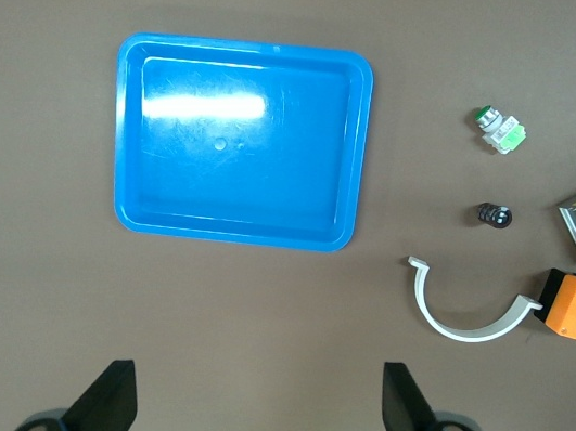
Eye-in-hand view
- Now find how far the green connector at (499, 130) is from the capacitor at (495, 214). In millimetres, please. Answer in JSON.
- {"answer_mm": 110}
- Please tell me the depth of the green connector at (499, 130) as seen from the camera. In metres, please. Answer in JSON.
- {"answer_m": 0.546}
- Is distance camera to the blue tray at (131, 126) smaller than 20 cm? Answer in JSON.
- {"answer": false}
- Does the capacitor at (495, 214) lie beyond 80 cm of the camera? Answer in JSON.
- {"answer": false}
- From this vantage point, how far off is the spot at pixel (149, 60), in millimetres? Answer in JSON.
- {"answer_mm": 574}
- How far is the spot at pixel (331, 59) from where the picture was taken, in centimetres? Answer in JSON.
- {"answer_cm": 54.0}
